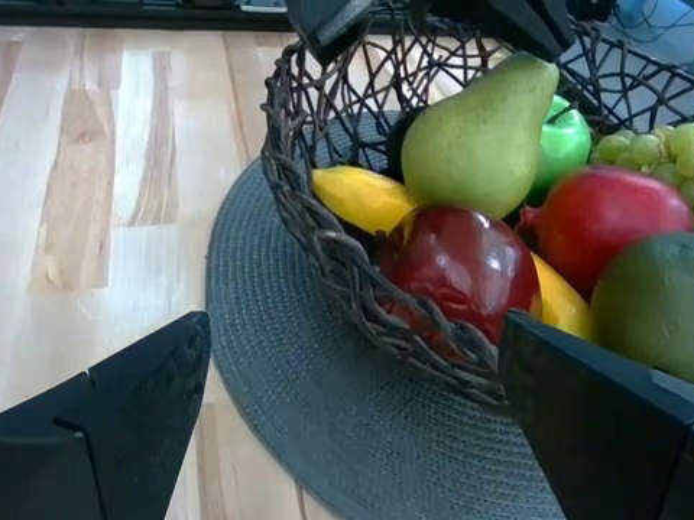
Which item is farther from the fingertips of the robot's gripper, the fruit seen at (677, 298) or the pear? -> The pear
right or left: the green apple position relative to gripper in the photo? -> Right
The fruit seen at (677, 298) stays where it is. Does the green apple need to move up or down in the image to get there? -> Down
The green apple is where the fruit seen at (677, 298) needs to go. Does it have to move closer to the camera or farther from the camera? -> Farther
